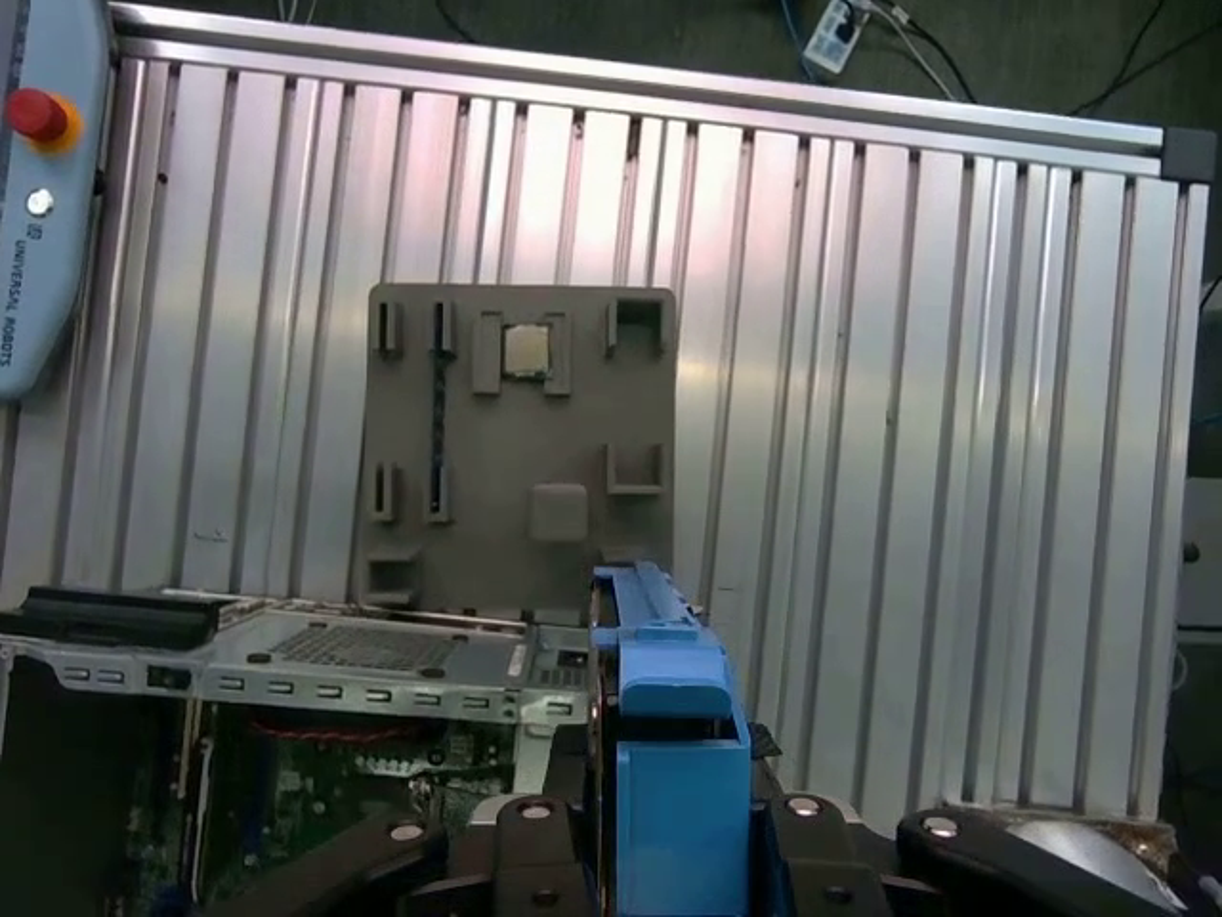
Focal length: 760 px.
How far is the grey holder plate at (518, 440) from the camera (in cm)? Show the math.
Actual size ≈ 22.0 cm
Opposite edges: (507, 614), (520, 288)
Size in pixels = √((520 - 507)² + (614 - 288)²) = 326 px
Distance = focal length · actual size / size in pixels = 760 · 22.0 / 326 = 51.3 cm
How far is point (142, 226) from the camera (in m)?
0.512
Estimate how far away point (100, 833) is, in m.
0.452
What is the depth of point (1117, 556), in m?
0.534
